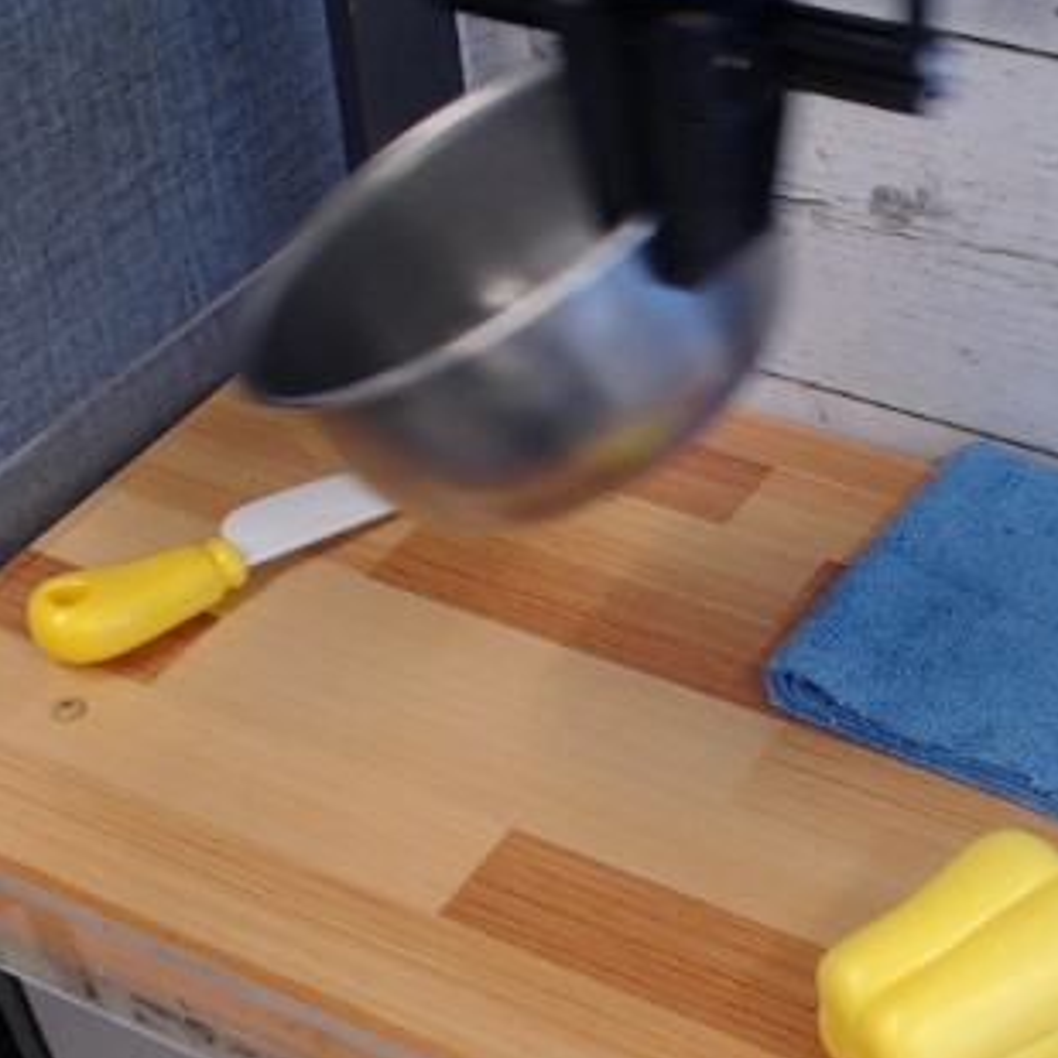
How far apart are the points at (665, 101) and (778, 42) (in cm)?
2.2
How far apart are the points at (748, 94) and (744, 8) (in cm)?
1.4
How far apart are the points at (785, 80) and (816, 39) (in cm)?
1.0
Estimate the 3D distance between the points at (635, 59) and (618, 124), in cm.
1.1
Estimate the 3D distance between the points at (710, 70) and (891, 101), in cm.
3.1
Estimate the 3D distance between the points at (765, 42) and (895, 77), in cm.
2.5
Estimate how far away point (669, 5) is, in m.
0.352
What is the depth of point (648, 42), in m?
0.358
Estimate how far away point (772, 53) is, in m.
0.346
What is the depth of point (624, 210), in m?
0.375
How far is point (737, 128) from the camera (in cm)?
35.1
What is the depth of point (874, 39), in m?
0.336
